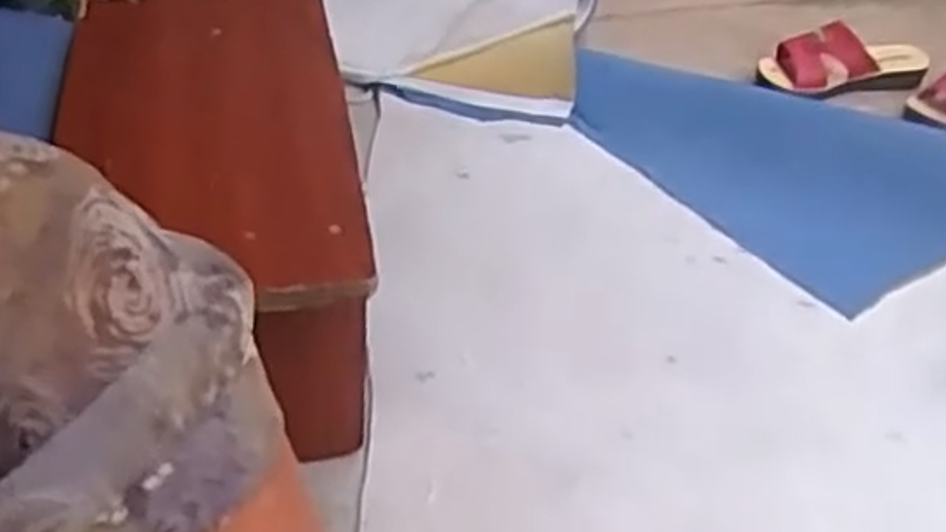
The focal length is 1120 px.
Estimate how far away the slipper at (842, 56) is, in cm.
141.5
